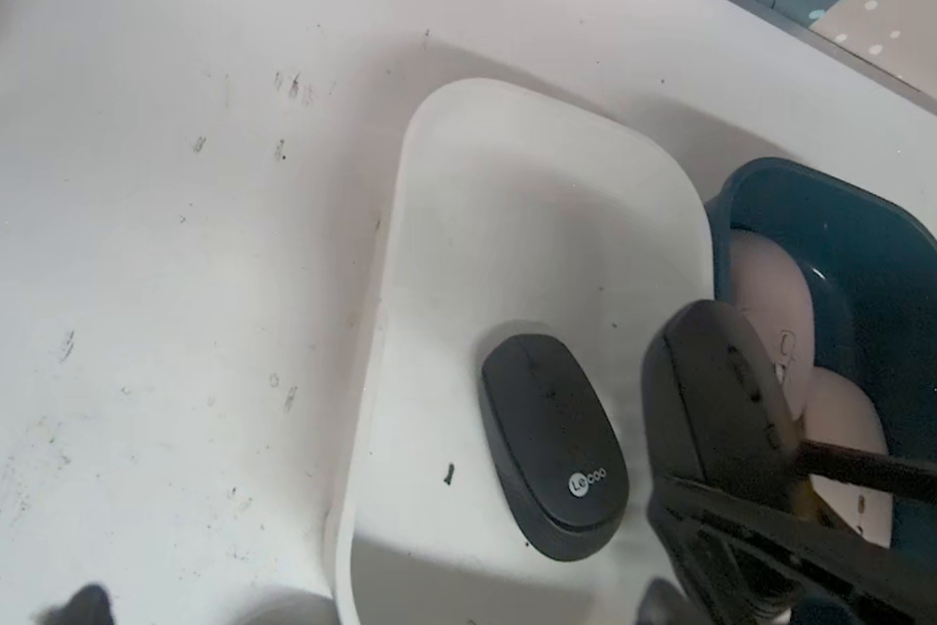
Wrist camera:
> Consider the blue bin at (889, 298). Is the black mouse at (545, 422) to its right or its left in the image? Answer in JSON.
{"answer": "left"}
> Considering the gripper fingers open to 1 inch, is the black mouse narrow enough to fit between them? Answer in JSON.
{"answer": false}
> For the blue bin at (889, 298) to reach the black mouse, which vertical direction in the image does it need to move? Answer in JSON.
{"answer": "down"}
